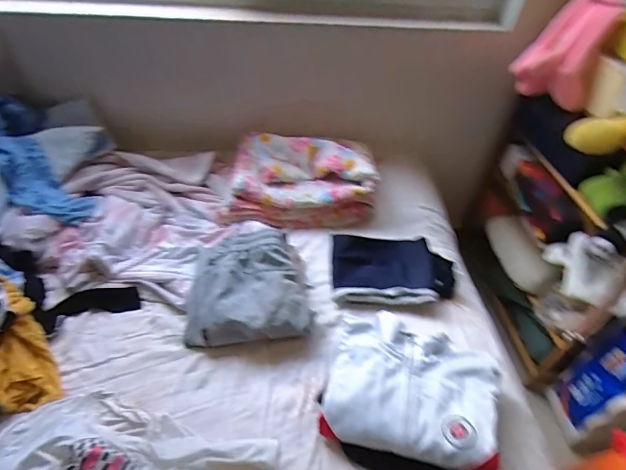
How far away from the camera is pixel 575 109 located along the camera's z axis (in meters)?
1.121

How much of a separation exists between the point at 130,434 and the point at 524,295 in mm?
1285

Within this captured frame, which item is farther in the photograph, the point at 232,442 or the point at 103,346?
the point at 103,346

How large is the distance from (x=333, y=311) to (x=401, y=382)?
0.909 ft

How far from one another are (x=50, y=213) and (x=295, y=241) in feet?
2.150

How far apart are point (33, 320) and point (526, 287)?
4.632ft

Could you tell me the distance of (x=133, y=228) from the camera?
1.156 meters

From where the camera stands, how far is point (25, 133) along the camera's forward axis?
1232 mm

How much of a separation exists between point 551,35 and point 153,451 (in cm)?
136.6

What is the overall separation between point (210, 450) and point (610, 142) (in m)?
1.097

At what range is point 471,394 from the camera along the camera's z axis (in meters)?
0.815

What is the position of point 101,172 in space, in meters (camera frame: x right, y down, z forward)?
(-0.661, -0.196, 1.316)

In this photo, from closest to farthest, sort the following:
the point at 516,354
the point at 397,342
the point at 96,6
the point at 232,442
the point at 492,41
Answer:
1. the point at 232,442
2. the point at 397,342
3. the point at 96,6
4. the point at 492,41
5. the point at 516,354

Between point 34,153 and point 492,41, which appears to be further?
point 492,41

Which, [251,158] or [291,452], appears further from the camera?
[251,158]

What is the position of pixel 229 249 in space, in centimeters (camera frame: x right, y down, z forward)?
(-21.0, 3.7, 106.0)

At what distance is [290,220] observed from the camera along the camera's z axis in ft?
4.039

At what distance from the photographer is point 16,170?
1145 millimetres

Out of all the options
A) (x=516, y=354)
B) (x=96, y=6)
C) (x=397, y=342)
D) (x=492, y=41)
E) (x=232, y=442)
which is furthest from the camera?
(x=516, y=354)

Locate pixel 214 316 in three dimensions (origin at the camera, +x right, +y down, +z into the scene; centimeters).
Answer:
(-21.7, 18.0, 92.4)

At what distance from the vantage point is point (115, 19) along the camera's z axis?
1.169 meters

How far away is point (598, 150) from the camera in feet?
3.346

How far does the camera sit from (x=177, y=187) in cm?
127.8
